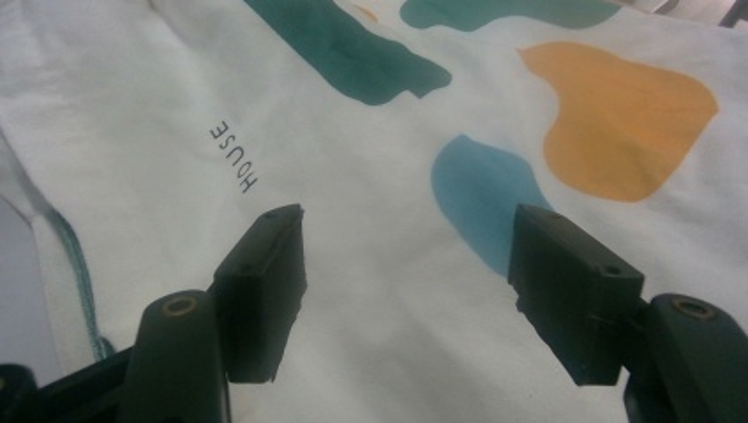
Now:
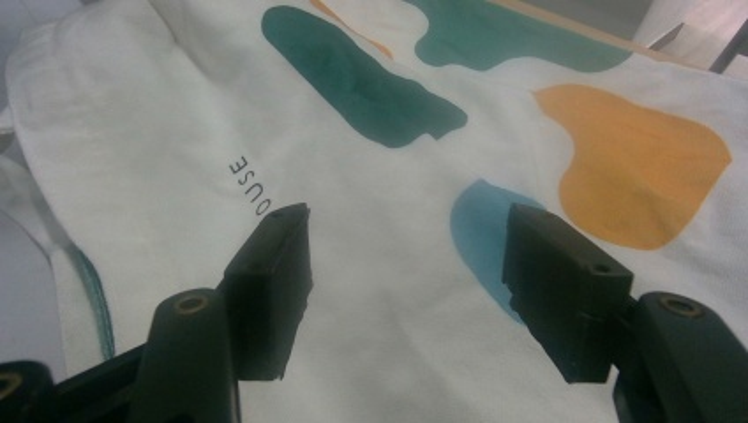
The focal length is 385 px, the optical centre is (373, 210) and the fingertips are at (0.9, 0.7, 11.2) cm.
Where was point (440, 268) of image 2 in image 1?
[420, 223]
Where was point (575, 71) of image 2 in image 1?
[563, 28]
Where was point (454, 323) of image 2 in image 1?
[435, 276]
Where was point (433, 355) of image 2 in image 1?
[414, 307]
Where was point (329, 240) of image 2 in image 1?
[309, 198]
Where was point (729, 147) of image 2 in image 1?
[716, 97]
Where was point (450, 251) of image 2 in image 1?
[431, 205]
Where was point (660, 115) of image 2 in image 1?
[648, 69]
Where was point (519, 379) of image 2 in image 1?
[500, 329]
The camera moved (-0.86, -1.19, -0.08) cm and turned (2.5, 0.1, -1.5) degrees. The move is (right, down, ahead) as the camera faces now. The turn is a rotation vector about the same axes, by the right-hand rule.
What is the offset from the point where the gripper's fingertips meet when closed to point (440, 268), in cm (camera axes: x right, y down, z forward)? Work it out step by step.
Same point in image 1: (420, 223)
Lens distortion: small
With the camera's turn undone = (420, 223) rotated by (-2.5, -0.1, 1.5) degrees = (419, 241)
Disparity in y = 241 − 268 = -27 px
Pixels from centre = 241 − 210 = 31 px
Depth = (focal length × move down − pixels from centre × move ahead) / disparity = (385 × (-1.19) − 31 × (-0.08)) / (-27) = (-458.15 − (-2.48)) / (-27) = -455.67 / (-27) = 16.9 cm
Right of the camera = (x − centre x) × depth / focal length = (440 − 373) × 16.9 / 385 = 2.9 cm
Down from the camera = (y − centre y) × depth / focal length = (268 − 210) × 16.9 / 385 = 2.5 cm
From the fingertips = (right, down, depth) − fingertips = (2.9, 2.5, 16.9) − (0.9, 0.7, 11.2) = (2.0, 1.8, 5.7) cm
Is that point where the fingertips would close? no
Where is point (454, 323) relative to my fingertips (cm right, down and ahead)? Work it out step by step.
Same point in image 1: (435, 276)
Lens distortion: small
With the camera's turn undone = (435, 276) rotated by (-2.5, -0.1, 1.5) degrees = (433, 295)
Disparity in y = 295 − 323 = -28 px
Pixels from centre = 295 − 210 = 85 px
Depth = (focal length × move down − pixels from centre × move ahead) / disparity = (385 × (-1.19) − 85 × (-0.08)) / (-28) = (-458.15 − (-6.8)) / (-28) = -451.35 / (-28) = 16.1 cm
Right of the camera = (x − centre x) × depth / focal length = (454 − 373) × 16.1 / 385 = 3.4 cm
Down from the camera = (y − centre y) × depth / focal length = (323 − 210) × 16.1 / 385 = 4.7 cm
From the fingertips = (right, down, depth) − fingertips = (3.4, 4.7, 16.1) − (0.9, 0.7, 11.2) = (2.5, 4.0, 4.9) cm
Is that point where the fingertips would close? no
